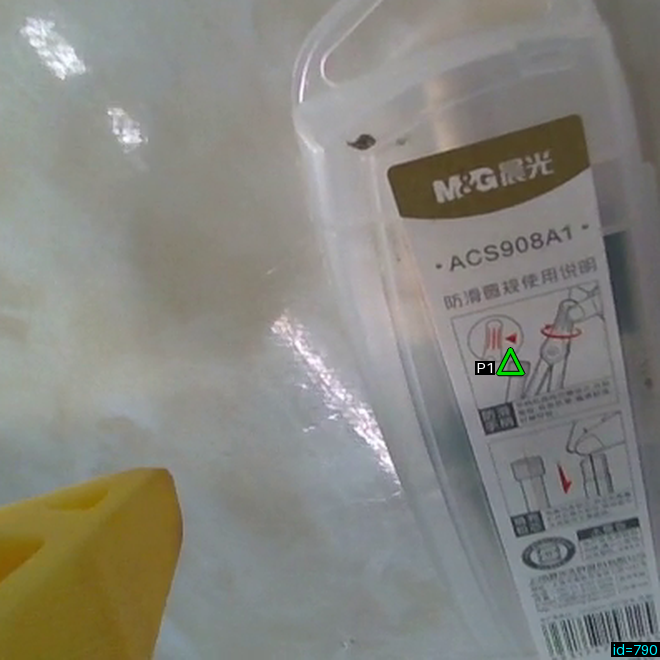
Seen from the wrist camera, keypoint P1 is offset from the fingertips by 13 mm to the right.
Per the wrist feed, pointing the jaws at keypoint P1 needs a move up.
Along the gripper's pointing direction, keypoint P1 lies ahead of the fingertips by 9 mm.
